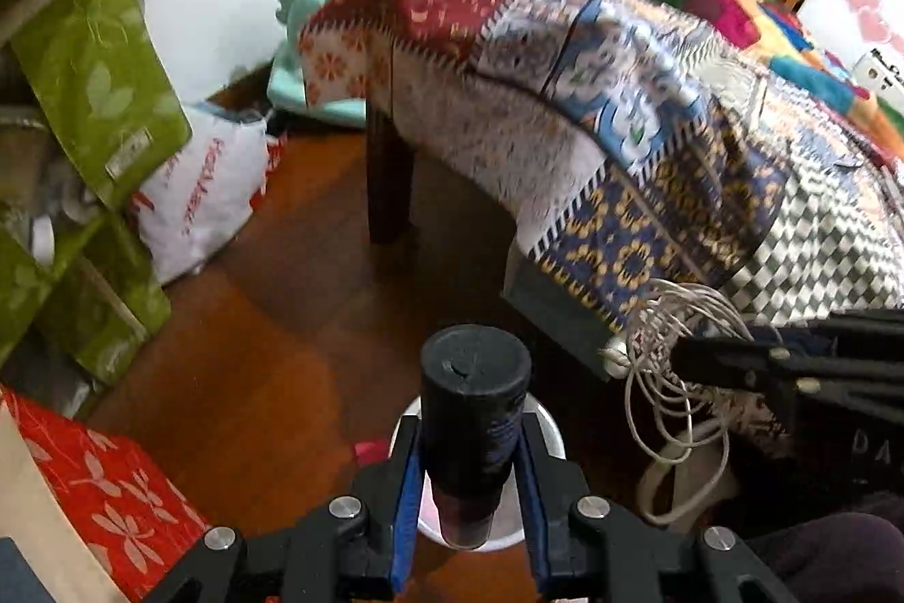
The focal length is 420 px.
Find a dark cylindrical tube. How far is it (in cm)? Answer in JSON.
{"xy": [475, 371], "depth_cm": 9.1}
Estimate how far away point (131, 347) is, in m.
0.523
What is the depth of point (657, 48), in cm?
25.6
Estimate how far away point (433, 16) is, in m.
0.304
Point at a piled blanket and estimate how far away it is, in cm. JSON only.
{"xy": [767, 29], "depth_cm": 51.1}
